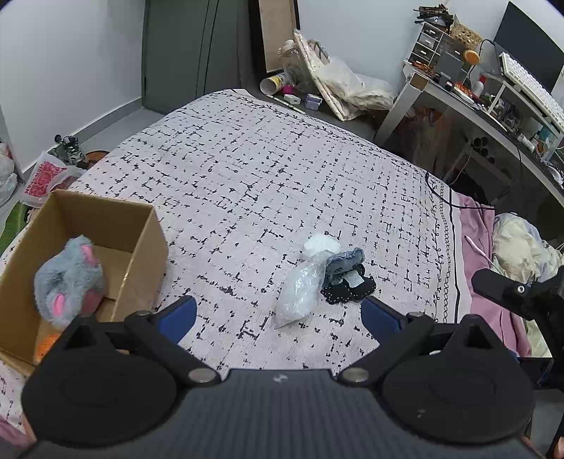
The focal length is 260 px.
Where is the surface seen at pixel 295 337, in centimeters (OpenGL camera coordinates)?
(1.7, -10.8, -26.8)

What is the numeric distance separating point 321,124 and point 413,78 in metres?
0.26

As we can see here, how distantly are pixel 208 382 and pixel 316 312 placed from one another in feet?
0.81

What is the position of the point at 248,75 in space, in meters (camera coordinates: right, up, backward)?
(-0.097, 0.499, -0.705)

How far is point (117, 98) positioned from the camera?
1.14 m

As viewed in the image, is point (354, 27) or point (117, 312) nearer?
point (117, 312)

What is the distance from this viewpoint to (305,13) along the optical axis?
2.525 ft

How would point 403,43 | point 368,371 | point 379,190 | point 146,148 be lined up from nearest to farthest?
point 368,371
point 146,148
point 379,190
point 403,43

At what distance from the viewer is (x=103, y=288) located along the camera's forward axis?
236mm

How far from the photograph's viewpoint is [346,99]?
0.71 m

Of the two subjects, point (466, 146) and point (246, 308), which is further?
point (466, 146)

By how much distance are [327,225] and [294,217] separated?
0.05m

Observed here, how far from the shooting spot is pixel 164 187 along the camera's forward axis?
1.244 ft

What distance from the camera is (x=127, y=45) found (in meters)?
0.96

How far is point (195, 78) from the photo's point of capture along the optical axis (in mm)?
1142

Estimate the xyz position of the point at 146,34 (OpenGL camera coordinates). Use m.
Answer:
(-0.755, 1.137, -1.011)

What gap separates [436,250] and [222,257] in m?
0.36

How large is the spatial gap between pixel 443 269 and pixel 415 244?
0.220 feet

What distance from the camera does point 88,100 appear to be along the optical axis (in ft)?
3.12

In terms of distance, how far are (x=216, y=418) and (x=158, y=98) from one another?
1.68 meters

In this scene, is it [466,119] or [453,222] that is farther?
[466,119]

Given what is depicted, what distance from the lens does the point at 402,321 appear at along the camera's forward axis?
0.305 feet

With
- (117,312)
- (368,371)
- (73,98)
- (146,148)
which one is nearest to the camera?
(368,371)
